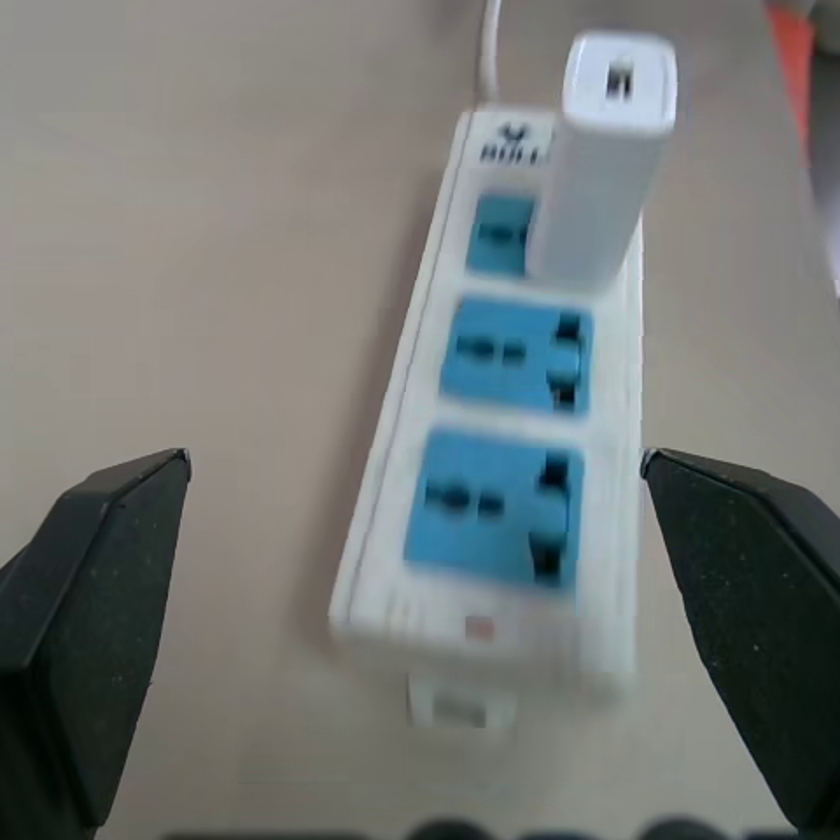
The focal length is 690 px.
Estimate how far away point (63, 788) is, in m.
0.067
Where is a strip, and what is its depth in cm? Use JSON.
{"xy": [517, 375], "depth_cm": 14.5}
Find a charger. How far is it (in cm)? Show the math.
Pixel: (599, 158)
Opposite edges: (552, 148), (655, 170)
Span in pixels = √((655 − 552)² + (170 − 148)²) = 105 px
True span ≈ 2.0 cm
Depth = focal length × true span ÷ span in pixels = 690 × 2.0 ÷ 105 = 13.1 cm
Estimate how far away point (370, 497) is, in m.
0.134
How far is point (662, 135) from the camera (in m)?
0.124
